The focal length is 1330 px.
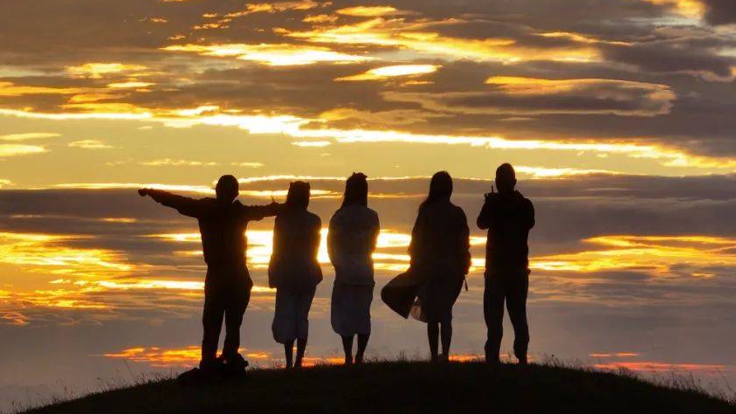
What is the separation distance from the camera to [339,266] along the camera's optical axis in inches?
1056

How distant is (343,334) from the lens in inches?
1055

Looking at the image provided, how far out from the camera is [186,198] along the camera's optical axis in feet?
78.8

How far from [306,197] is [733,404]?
31.1ft

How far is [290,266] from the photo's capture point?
26.6 metres

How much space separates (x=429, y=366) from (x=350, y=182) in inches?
159

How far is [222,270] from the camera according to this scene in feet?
78.2

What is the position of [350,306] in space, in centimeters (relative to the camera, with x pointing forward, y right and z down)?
(2671, -35, 200)

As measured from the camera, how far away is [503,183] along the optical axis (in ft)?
81.0

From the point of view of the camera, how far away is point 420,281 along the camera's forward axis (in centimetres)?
2606

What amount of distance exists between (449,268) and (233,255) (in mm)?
4458

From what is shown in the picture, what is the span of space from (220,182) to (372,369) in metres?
4.69

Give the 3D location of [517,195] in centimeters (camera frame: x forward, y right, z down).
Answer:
(2467, 278, -22)

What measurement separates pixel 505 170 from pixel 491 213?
2.75 feet

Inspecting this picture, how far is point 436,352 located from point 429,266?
5.98 feet

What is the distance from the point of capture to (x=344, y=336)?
88.2 ft

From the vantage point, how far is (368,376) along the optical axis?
80.9 ft

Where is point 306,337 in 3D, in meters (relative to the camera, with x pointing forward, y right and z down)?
(26.94, -1.26, 2.65)
